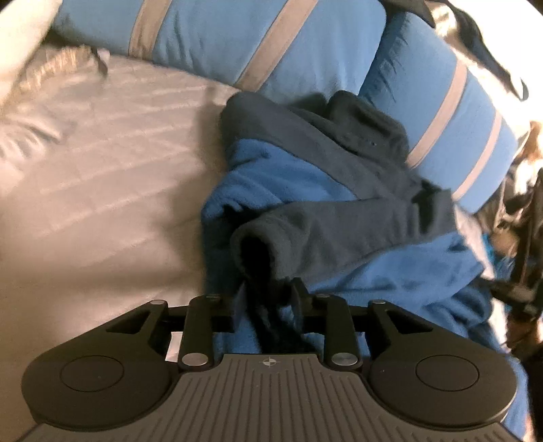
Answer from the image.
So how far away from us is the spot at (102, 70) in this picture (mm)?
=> 244 mm.
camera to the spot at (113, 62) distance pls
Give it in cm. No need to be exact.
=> 26 cm.
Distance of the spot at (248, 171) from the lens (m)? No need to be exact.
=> 0.22 m.
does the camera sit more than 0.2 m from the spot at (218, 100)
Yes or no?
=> Yes.
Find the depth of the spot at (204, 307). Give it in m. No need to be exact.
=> 0.09 m.
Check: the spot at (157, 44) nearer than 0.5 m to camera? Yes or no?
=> Yes.
